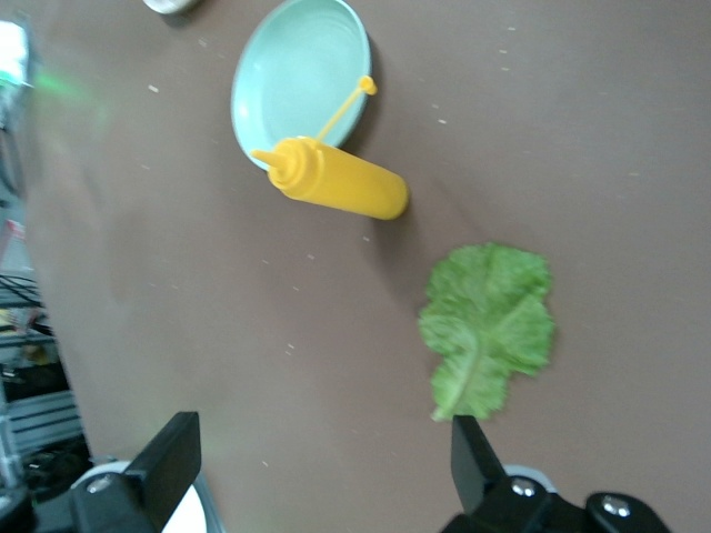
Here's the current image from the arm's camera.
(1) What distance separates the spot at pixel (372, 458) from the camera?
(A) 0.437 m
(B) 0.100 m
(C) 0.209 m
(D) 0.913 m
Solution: (A)
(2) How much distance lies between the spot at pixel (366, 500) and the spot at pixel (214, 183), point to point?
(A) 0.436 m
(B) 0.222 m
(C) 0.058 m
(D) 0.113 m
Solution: (A)
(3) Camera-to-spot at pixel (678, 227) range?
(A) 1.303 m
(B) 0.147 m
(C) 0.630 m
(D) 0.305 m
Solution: (D)
